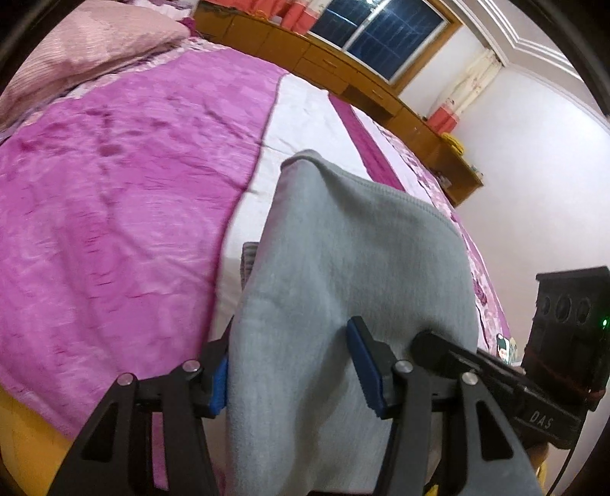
(1) Is the spot at pixel 384,383 or the spot at pixel 315,126 the nearer one?
Solution: the spot at pixel 384,383
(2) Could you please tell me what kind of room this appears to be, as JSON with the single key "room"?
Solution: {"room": "bedroom"}
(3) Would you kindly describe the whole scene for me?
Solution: A black gripper is holding up a piece of grey fabric in front of a bed with a pink, purple and white cover. A pillow lies at the upper left, and long wooden furniture runs below a window with red and white curtains. The walls are pale, with white moulding near the ceiling.
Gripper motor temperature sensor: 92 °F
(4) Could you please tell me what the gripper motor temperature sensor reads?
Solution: It reads 92 °F.
(5) Which object has the greater depth, the magenta quilt at 114,198 or the wooden cabinet at 343,73?
Solution: the wooden cabinet
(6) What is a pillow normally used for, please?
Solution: It is normally used to support a person's head while they rest or sleep.
(7) What distance is there between the wooden cabinet at 343,73 and the point at 343,275 in centimeters?
Solution: 238.2 centimeters
(8) Depth estimate for the point at 343,275, please. I need it in centimeters.
Solution: 12.1 centimeters
